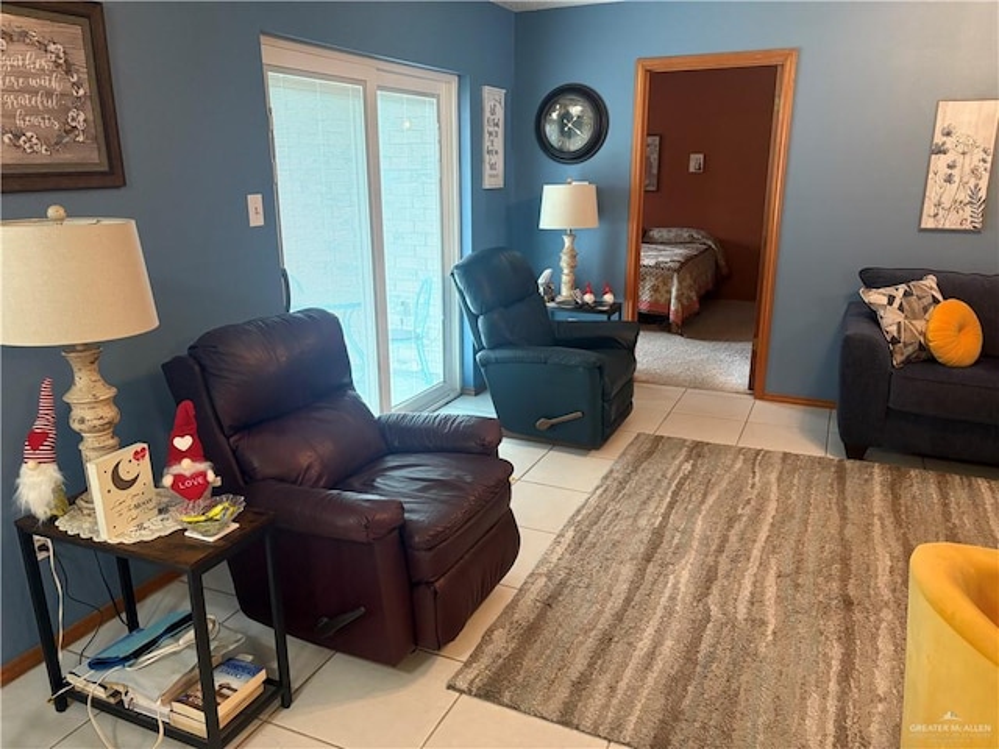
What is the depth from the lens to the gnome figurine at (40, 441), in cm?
184.9
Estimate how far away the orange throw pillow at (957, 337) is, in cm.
342.2
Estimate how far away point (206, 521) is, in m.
1.848
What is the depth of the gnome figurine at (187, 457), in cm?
186.7
